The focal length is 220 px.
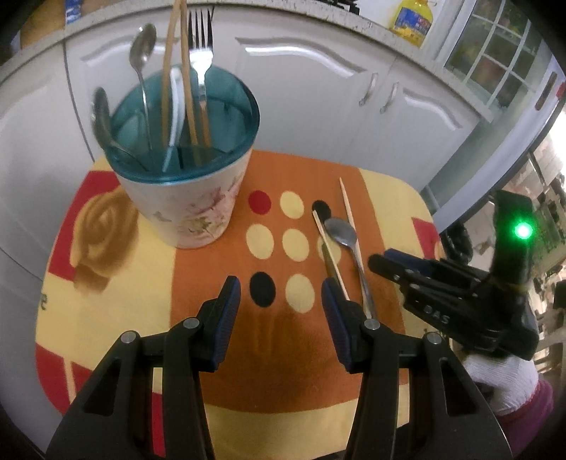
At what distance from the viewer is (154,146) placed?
0.15 meters

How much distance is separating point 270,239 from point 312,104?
0.44 meters

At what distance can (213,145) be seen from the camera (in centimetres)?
18.3

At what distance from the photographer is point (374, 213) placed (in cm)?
30.2

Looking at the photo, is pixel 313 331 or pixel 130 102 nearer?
pixel 130 102

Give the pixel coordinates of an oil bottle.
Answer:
(412, 21)

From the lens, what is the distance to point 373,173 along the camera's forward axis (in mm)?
356

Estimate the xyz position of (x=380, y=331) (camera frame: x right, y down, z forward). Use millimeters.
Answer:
(39, 39, 72)

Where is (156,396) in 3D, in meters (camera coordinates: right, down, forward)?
(-0.109, 0.145, 0.127)

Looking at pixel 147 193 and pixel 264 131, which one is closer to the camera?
pixel 147 193

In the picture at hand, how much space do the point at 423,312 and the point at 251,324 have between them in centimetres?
14.6

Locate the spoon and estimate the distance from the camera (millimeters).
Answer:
(341, 233), 259 millimeters

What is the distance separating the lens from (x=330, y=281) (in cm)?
11.2

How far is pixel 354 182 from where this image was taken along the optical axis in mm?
328

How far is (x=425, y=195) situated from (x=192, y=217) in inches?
40.33

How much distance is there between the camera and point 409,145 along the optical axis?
0.61 m

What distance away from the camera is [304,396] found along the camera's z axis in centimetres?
15.9

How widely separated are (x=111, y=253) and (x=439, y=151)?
0.95 metres

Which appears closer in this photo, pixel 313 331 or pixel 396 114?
pixel 313 331

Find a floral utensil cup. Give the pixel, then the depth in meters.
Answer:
(184,209), 0.140 meters
